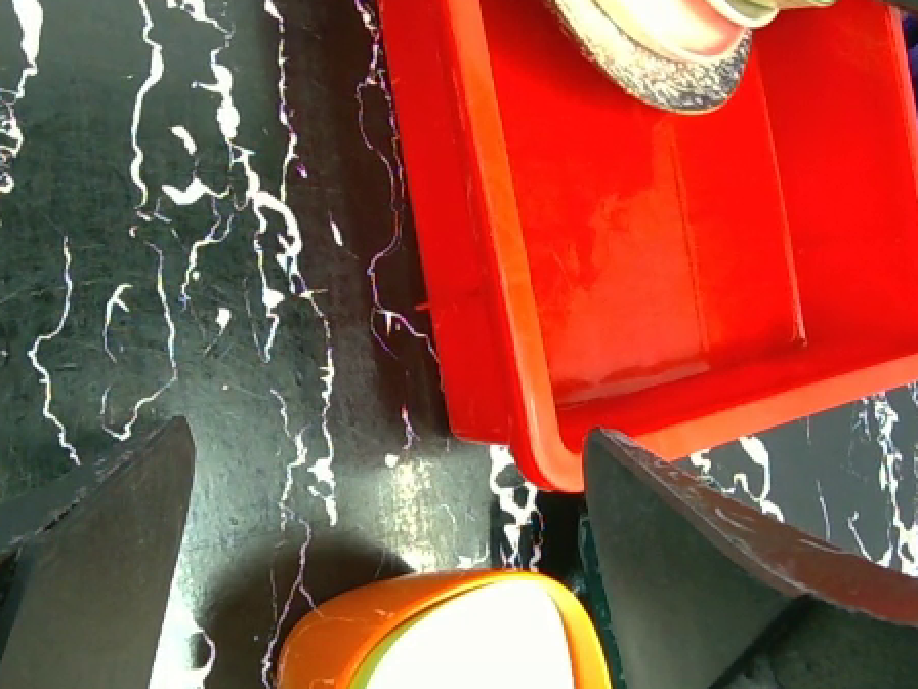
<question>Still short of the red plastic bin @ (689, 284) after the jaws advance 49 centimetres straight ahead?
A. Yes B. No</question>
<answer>B. No</answer>
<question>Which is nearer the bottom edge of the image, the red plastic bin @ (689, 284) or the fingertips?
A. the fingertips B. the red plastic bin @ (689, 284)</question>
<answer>A. the fingertips</answer>
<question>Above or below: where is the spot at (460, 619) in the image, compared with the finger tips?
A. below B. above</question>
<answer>A. below</answer>
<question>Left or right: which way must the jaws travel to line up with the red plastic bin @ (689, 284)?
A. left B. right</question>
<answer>B. right</answer>
